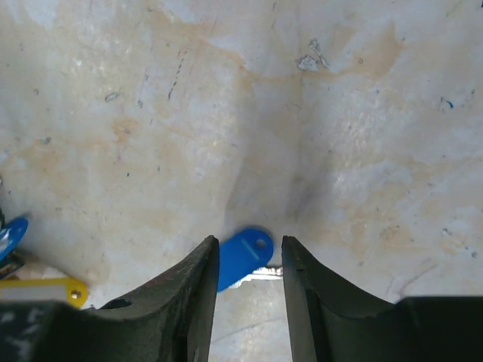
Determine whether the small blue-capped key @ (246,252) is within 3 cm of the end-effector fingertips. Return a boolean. true
